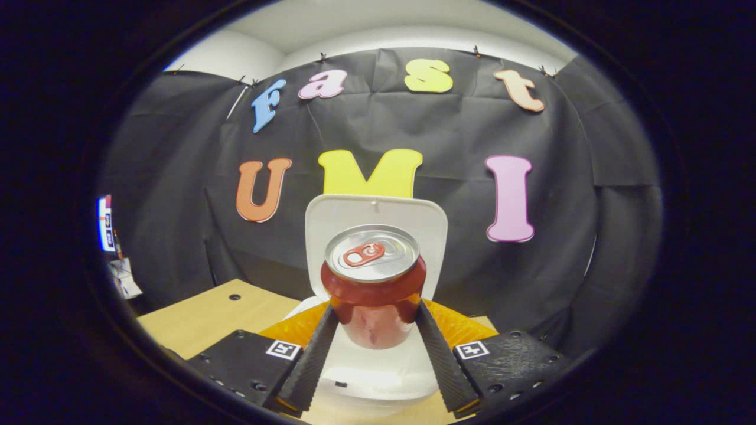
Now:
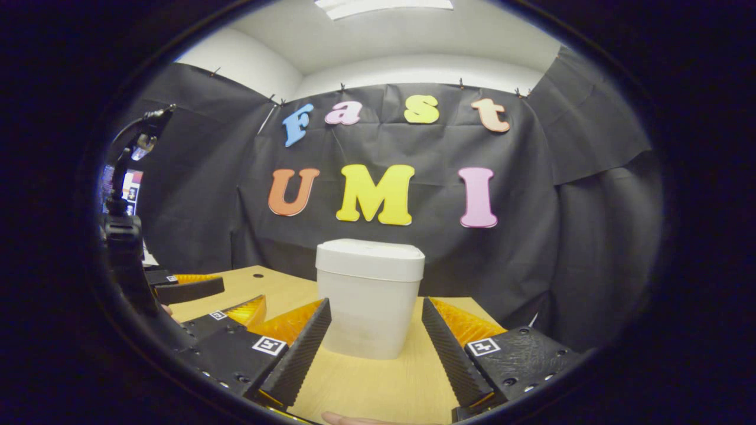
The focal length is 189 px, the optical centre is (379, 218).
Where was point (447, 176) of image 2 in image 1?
[469, 166]
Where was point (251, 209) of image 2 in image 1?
[220, 214]
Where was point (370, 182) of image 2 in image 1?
[358, 174]
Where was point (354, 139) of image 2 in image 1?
[336, 116]
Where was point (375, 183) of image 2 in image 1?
[366, 176]
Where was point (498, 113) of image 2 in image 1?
[528, 88]
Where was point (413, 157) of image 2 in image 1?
[419, 137]
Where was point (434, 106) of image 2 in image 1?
[446, 72]
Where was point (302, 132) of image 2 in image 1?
[272, 113]
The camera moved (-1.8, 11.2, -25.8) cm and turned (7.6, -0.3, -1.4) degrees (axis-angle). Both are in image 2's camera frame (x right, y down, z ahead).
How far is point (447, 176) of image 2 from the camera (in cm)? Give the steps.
Same point in image 1: (469, 166)
Lens distortion: too large to triangulate
Estimated depth ≈ 81.0 cm
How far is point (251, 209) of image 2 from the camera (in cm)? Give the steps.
Same point in image 1: (220, 214)
Lens distortion: too large to triangulate
Estimated depth ≈ 94.9 cm
